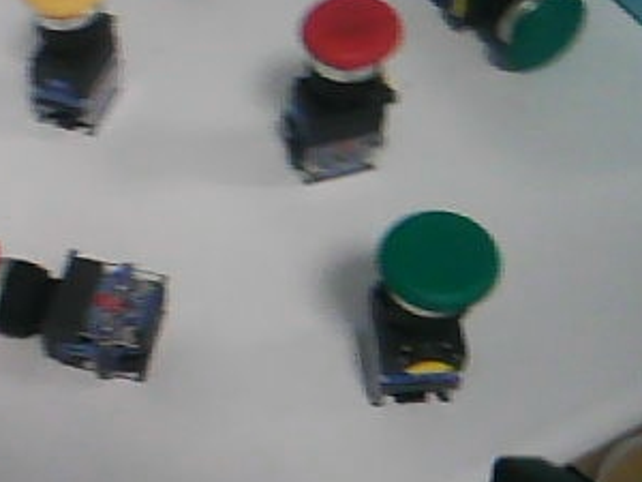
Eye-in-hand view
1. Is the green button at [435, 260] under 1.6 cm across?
No
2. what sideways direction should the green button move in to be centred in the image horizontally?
Left
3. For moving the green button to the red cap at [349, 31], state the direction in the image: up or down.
Up
